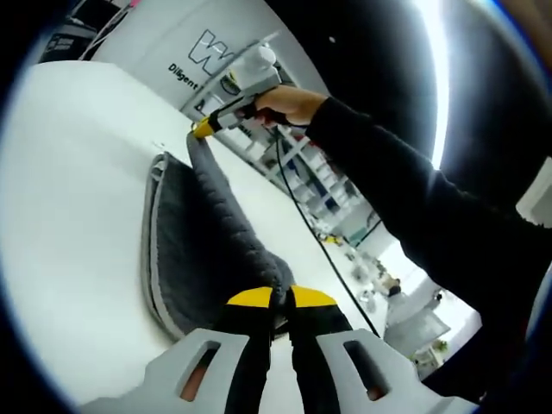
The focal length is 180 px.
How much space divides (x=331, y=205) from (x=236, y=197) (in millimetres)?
4572

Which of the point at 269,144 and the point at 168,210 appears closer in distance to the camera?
the point at 168,210

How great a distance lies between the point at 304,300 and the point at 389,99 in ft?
10.989

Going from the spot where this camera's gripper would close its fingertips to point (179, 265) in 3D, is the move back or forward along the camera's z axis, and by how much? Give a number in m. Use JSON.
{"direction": "forward", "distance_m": 0.024}

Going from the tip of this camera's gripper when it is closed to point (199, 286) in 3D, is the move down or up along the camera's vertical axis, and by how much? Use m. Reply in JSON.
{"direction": "down", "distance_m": 0.025}

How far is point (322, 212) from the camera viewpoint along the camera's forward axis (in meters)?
4.780

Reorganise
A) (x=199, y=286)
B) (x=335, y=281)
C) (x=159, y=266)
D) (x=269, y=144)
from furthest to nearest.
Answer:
(x=269, y=144) > (x=335, y=281) > (x=199, y=286) > (x=159, y=266)

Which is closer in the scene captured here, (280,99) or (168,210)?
(168,210)

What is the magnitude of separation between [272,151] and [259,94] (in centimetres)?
331.8

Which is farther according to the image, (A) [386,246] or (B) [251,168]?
(A) [386,246]

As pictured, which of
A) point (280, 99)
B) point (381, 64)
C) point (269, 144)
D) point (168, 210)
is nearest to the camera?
point (168, 210)

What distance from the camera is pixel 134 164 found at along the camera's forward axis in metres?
0.209

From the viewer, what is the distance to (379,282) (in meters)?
3.017

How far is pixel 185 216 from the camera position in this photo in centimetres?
21.1

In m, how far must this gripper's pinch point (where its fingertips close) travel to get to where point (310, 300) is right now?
0.042

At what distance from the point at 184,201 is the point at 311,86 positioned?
3.451 meters

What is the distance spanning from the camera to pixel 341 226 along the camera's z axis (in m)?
5.507

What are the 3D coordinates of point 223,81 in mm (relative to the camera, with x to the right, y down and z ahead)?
(-804, -1802, 2109)

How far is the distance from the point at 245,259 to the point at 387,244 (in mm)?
6042

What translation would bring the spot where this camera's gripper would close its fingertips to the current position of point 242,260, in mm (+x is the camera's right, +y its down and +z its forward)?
(-28, -6, 20)

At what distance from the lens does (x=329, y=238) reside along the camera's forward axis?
1.098 m

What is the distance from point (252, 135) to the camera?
303.5 centimetres

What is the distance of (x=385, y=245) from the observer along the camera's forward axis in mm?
5003

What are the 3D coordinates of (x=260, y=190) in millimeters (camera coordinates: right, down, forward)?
(-88, -72, 820)

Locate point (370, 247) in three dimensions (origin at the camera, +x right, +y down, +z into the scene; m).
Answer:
(2.858, 1.310, 5.151)

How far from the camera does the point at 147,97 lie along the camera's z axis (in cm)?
47.7

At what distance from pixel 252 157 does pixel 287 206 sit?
1926mm
